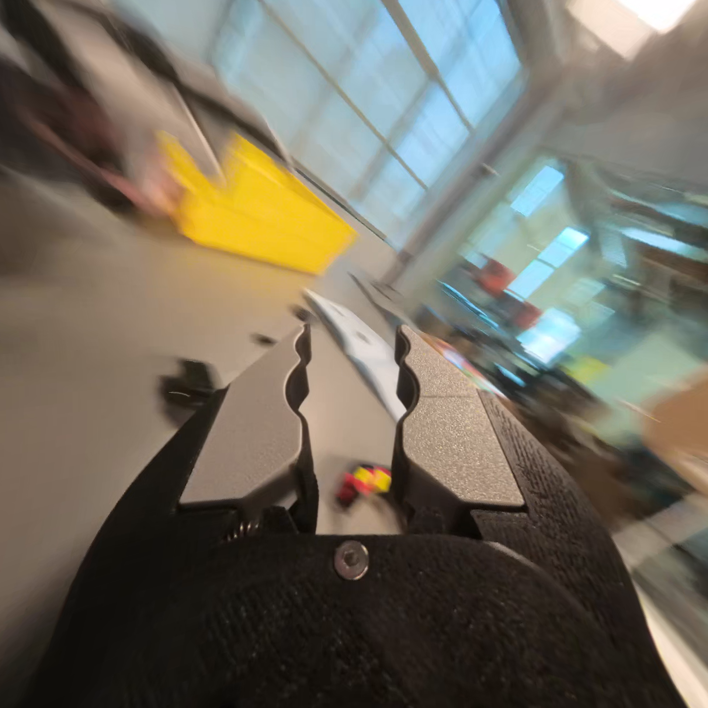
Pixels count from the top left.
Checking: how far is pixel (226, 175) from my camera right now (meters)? Roughly 0.294 m from the viewpoint.
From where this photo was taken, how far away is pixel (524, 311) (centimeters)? It's about 488.5 cm away.
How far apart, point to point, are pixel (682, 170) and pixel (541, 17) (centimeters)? approx 178.3 cm
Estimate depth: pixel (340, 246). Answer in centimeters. Estimated at 53.8 cm.
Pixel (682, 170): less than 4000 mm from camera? Yes
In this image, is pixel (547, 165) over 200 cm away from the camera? Yes
